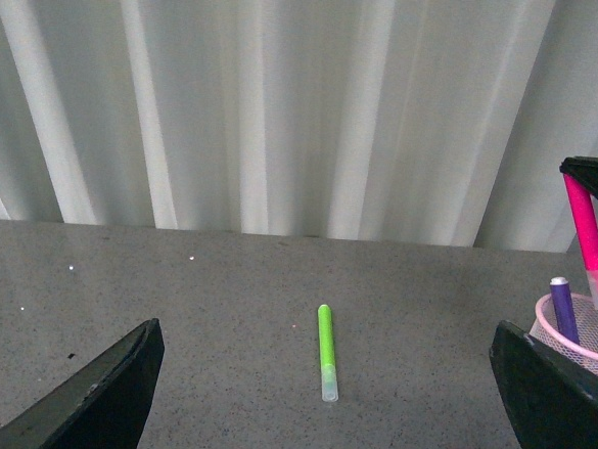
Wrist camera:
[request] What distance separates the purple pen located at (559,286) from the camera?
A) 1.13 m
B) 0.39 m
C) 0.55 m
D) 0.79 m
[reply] B
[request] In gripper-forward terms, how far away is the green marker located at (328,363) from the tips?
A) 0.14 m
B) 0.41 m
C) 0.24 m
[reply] C
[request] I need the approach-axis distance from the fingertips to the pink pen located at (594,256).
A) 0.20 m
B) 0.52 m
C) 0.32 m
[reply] A
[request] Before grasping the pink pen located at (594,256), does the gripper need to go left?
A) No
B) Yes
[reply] A
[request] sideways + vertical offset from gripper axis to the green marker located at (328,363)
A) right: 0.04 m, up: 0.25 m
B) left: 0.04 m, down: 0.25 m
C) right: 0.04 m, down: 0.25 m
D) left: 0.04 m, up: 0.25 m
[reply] C
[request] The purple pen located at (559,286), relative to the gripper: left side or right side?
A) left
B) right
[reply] B
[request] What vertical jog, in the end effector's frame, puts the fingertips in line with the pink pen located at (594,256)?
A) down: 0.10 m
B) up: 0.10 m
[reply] A
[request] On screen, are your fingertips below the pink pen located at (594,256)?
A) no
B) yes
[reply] B
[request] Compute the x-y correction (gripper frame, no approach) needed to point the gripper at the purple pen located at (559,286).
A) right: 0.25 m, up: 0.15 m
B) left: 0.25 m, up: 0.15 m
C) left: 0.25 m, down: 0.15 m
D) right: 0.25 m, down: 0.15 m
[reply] D
